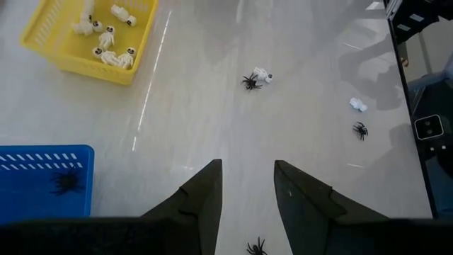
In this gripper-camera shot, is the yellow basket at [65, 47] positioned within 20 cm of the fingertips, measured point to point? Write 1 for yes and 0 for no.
0

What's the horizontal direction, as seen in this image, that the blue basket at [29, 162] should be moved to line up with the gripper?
right

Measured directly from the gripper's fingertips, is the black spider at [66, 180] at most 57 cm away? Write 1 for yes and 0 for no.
1

